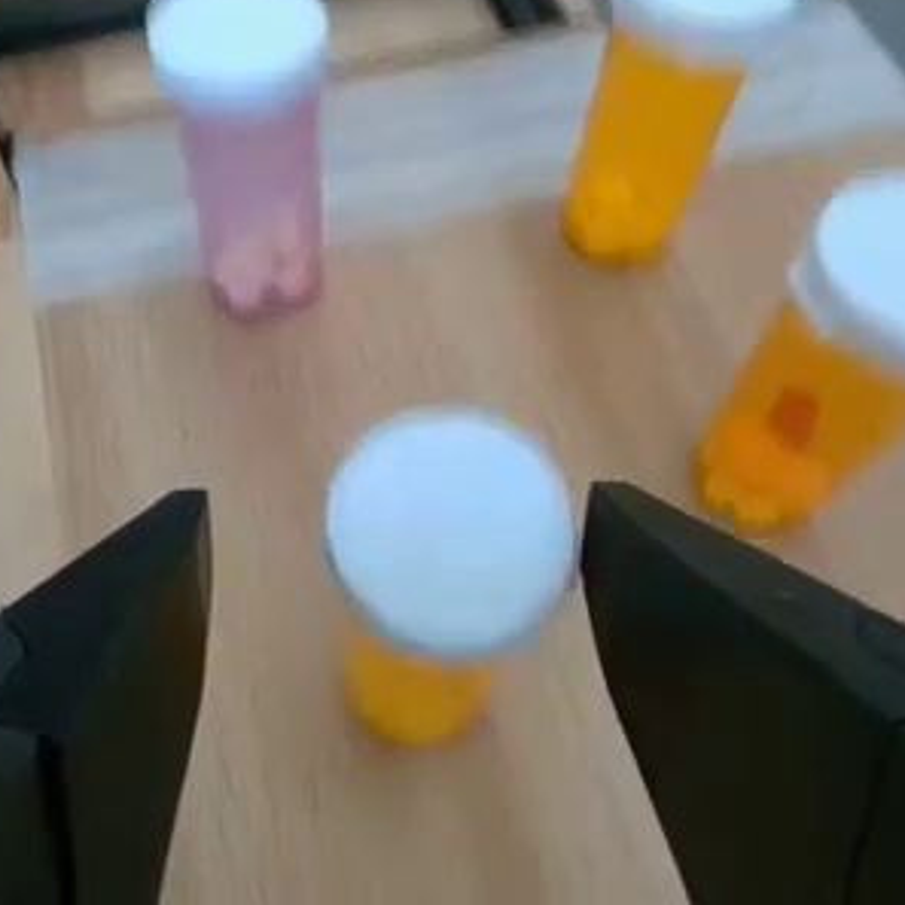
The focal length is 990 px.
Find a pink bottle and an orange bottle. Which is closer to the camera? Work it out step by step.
Pink bottle: at (245, 129), depth: about 14.6 cm
Orange bottle: at (443, 571), depth: about 9.9 cm
Comparison: 9.9 < 14.6
Closer to the camera: orange bottle
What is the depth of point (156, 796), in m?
0.08
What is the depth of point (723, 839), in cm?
7.7
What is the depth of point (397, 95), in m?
0.22
